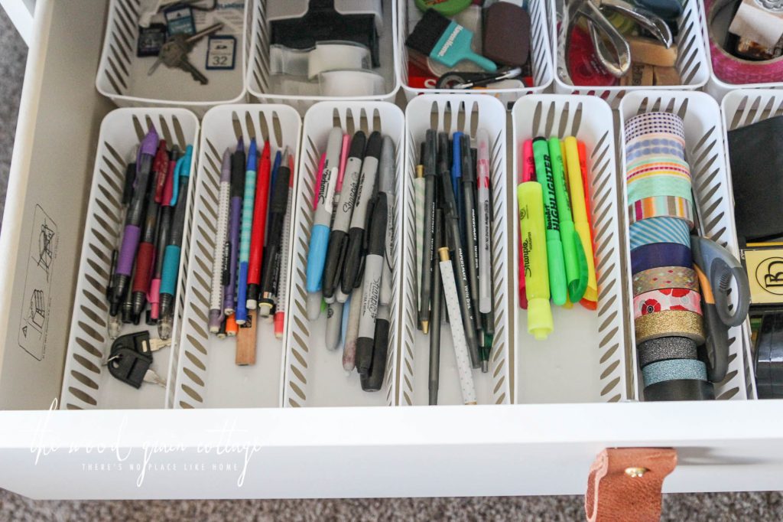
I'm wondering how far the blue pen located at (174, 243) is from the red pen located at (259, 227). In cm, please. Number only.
6.4

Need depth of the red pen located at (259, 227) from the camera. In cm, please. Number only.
89.2

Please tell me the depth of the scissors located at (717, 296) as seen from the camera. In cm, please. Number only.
81.4

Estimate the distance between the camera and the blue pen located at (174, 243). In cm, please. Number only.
88.8

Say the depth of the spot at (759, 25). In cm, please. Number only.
90.0

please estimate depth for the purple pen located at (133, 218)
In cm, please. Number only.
89.2

